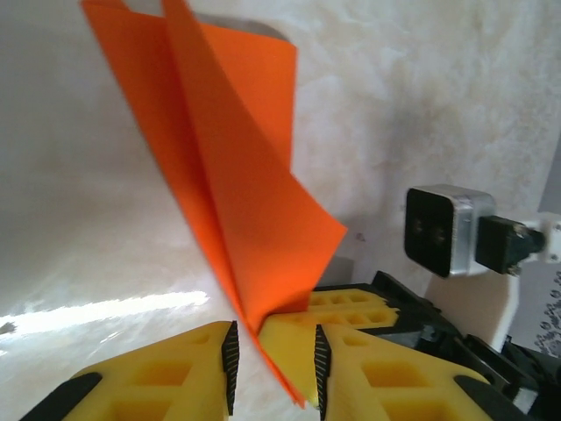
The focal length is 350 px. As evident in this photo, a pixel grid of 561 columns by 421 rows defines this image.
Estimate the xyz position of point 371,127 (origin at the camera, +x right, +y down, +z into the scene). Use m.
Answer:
(0.056, -0.050, 0.200)

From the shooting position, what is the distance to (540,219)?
0.151 m

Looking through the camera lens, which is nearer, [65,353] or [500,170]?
[65,353]

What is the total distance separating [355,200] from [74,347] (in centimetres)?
15.7

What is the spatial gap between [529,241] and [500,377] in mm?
58

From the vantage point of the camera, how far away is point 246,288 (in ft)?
0.486

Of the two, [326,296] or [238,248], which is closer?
[238,248]

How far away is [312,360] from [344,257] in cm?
8.1

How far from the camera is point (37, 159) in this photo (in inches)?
3.87

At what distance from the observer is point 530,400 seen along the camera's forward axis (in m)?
0.138

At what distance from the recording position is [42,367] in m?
0.112

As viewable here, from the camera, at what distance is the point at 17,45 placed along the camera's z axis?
0.090m

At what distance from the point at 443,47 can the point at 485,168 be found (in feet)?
0.520

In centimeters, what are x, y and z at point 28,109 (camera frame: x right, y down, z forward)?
(-6.8, -2.9, 9.4)

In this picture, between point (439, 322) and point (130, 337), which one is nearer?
point (130, 337)

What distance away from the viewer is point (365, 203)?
214 millimetres

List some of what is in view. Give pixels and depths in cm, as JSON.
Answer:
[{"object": "orange paper sheet", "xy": [245, 193], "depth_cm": 12.5}]

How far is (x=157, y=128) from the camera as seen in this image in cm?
11.8
